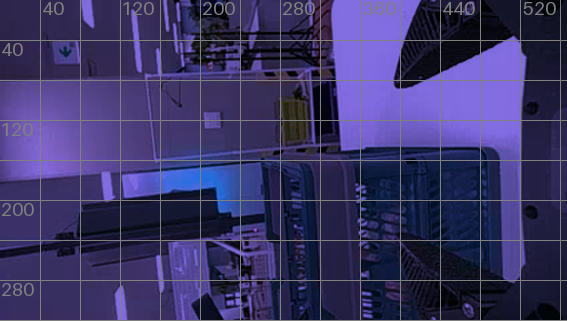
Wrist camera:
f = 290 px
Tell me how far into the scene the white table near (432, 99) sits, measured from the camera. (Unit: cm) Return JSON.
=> {"result_cm": 44.8}
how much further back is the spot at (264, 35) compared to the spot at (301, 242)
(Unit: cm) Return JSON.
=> {"result_cm": 261.5}
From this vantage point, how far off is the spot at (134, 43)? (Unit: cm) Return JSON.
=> {"result_cm": 485.1}
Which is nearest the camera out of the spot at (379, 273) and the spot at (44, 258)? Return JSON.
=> {"result": "spot at (379, 273)"}
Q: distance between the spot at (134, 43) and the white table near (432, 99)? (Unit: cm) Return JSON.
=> {"result_cm": 548.9}
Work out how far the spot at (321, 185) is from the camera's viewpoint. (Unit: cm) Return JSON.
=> {"result_cm": 30.6}
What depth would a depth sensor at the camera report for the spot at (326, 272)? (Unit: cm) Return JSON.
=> {"result_cm": 31.0}
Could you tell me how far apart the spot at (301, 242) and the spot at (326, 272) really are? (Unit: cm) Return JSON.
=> {"result_cm": 30.9}
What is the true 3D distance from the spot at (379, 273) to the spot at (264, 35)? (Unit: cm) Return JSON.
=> {"result_cm": 329.1}
